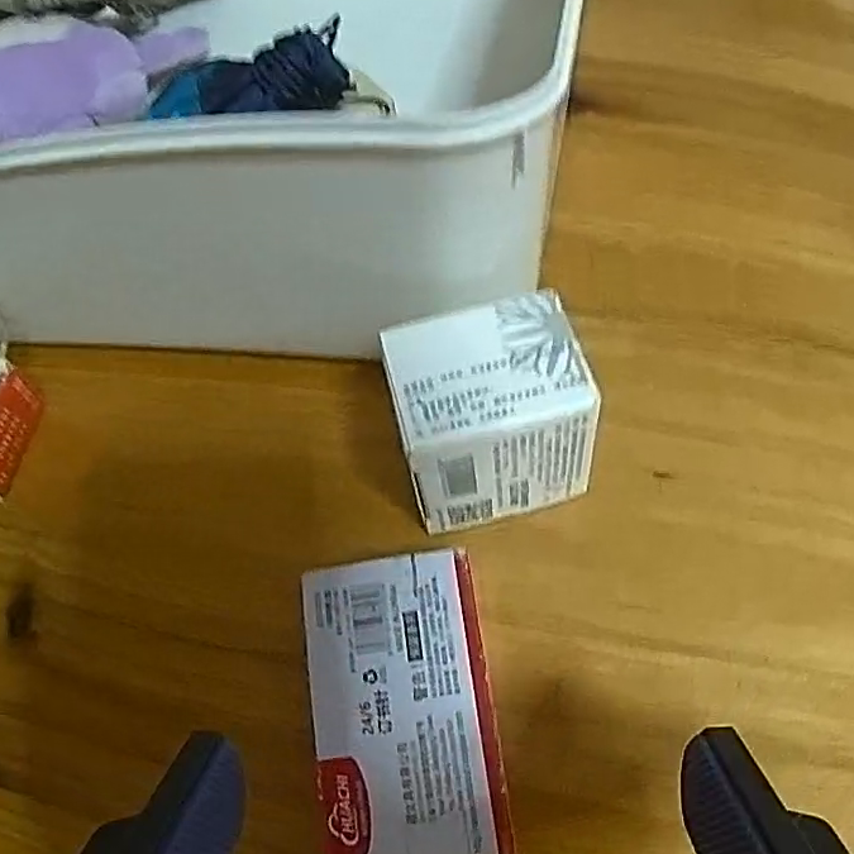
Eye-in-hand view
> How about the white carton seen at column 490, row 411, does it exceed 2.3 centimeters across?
Yes.
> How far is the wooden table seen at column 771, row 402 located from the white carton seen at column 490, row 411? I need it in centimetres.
8.1 centimeters.
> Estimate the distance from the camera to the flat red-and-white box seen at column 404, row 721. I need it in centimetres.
15.0 centimeters.
